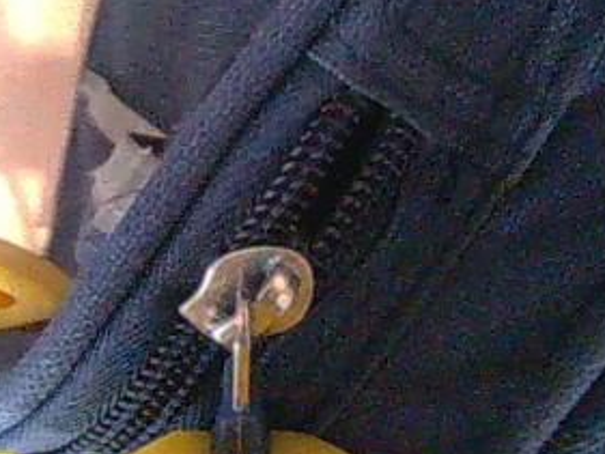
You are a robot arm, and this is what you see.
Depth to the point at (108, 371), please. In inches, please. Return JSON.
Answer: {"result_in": 3.8}
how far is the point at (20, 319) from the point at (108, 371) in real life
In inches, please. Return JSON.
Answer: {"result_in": 2.4}
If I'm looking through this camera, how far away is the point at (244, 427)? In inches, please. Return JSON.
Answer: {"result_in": 3.3}
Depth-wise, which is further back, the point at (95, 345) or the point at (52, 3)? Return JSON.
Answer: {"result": "point at (52, 3)"}
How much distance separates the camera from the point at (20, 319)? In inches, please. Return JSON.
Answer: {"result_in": 5.8}
